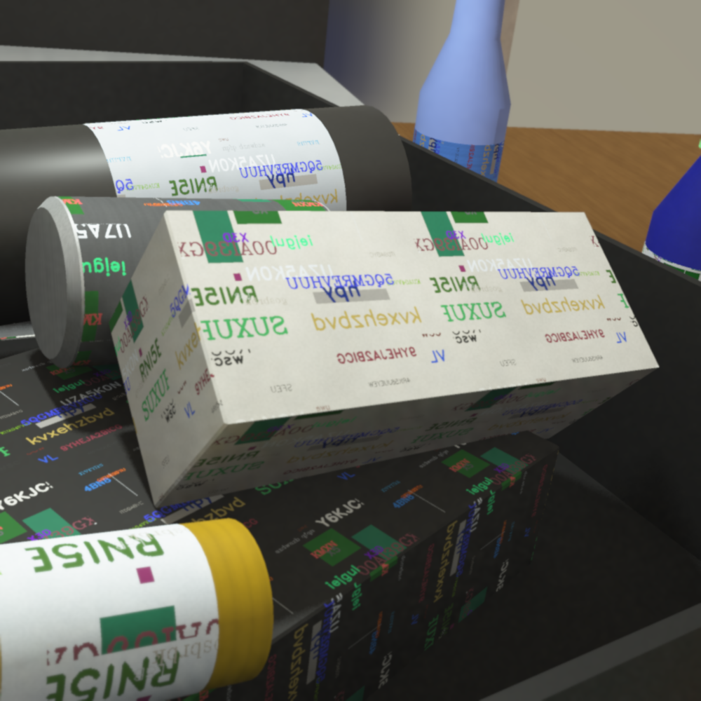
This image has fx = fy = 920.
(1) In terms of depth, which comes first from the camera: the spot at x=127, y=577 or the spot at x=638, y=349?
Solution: The spot at x=127, y=577
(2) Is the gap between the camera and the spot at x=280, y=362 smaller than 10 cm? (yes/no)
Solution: No
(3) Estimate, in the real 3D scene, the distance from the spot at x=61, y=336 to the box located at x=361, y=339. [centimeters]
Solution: 12 cm
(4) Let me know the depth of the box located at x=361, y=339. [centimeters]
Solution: 29 cm
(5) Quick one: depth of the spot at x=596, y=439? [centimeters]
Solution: 46 cm
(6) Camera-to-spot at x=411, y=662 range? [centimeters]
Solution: 34 cm
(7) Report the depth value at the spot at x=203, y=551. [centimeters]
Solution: 23 cm
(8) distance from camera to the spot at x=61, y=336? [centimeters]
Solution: 34 cm
